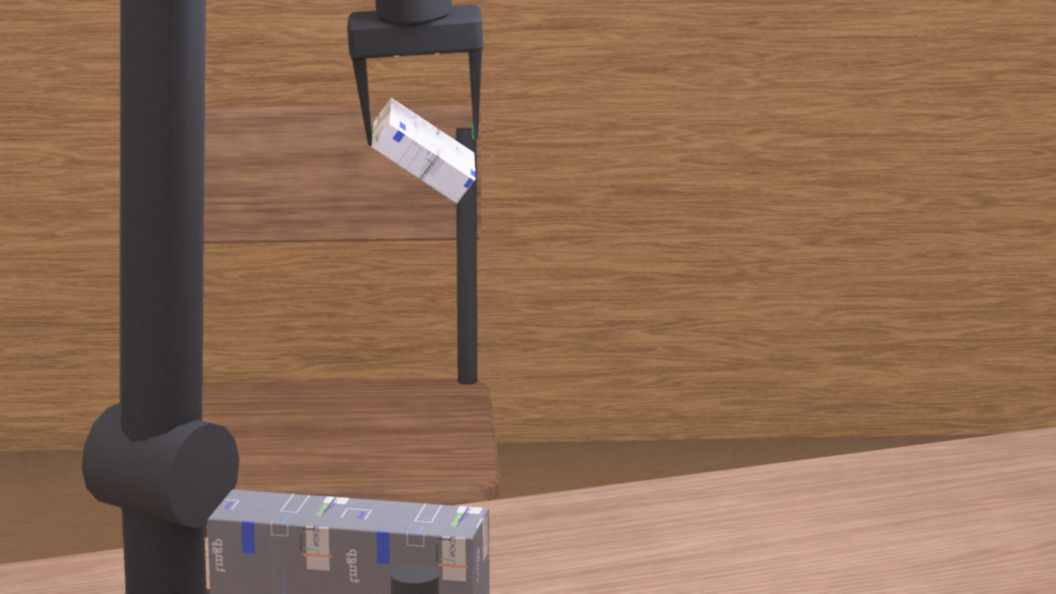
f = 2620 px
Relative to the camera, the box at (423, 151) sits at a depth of 2.2 meters.
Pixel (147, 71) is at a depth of 1.9 meters.
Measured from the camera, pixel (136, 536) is 2.0 meters away.
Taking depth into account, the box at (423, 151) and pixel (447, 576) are 0.5 meters apart.
